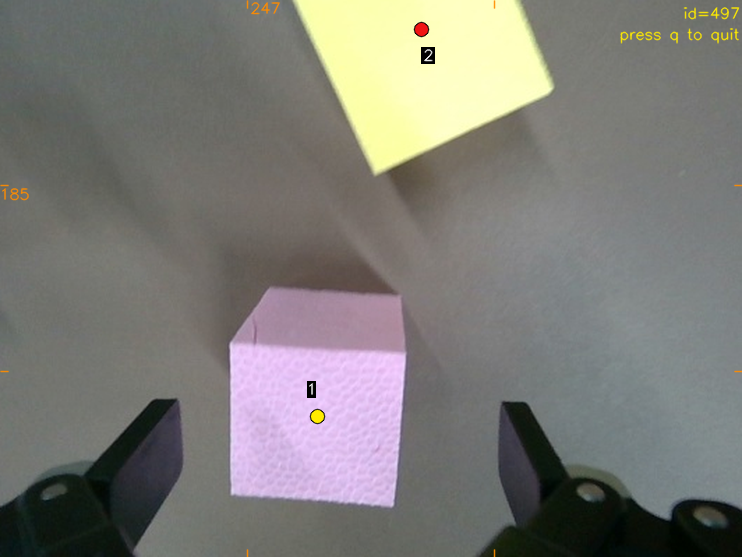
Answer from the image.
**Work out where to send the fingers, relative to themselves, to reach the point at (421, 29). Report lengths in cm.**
right 2.5, up 12.1, forward 0.7

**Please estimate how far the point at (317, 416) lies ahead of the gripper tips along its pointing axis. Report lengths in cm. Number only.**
2.2

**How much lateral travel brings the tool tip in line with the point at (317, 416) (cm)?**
left 0.9

